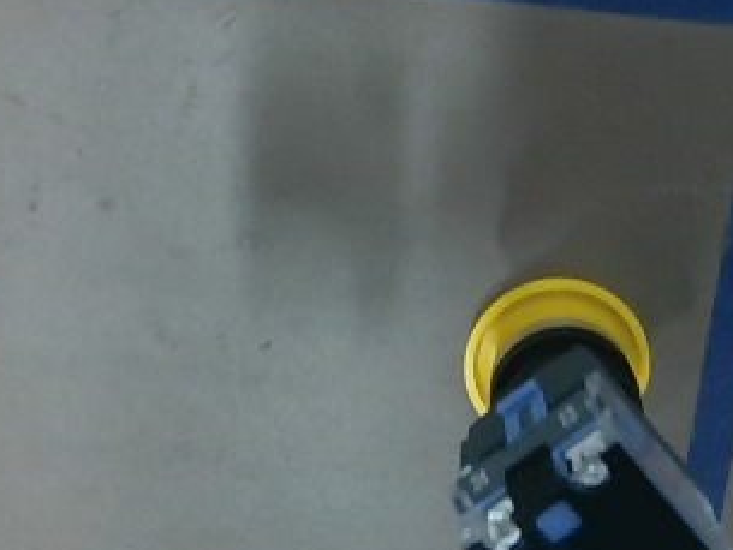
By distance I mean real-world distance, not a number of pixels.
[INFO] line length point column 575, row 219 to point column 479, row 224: 0.020 meters
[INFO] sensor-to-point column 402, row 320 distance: 0.238 meters
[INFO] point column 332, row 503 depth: 0.253 meters
